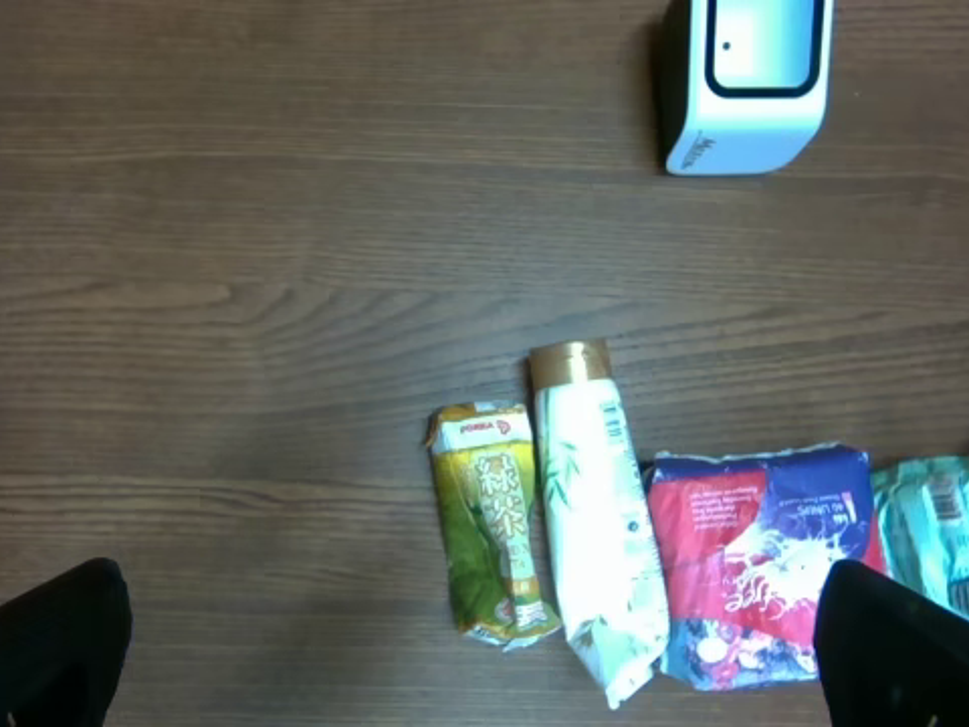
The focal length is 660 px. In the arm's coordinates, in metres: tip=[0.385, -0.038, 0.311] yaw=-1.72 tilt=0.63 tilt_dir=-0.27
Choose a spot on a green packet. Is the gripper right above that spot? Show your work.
Green packet: pixel (483, 441)
Where the gripper would land: (412, 506)
Gap right in the image ≈ 0.038 m
Gap up in the image ≈ 0.038 m
Image right, in the arm's axes = (cos(yaw), sin(yaw)) = (cos(-1.72), sin(-1.72)) = (-0.149, -0.989)
Image up, in the arm's axes = (-sin(yaw), cos(yaw)) = (0.989, -0.149)
Move = gap right × image right + gap up × image up = 0.038 × (-0.149, -0.989) + 0.038 × (0.989, -0.149) = (0.032, -0.043) m
Target = tip + move = (0.385, -0.038) + (0.032, -0.043) = (0.417, -0.081) m
Length of the move = √(0.032² + (-0.043)²) = 0.054 m
Lined up (within 0.02 m)? 0.054 ≥ 0.02, so no
